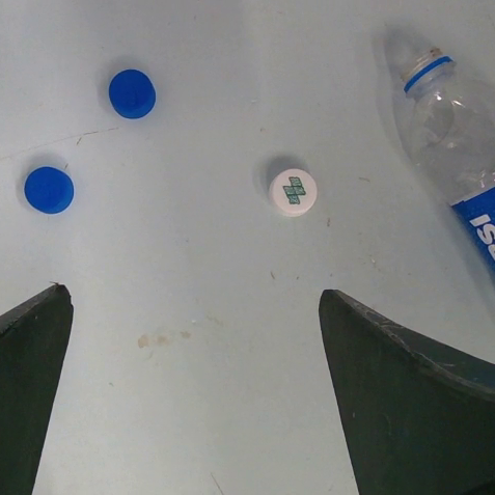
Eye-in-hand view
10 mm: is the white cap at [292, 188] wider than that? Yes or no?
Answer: yes
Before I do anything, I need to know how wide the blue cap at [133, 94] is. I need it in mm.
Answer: 30 mm
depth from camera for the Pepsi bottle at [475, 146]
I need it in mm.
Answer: 292 mm
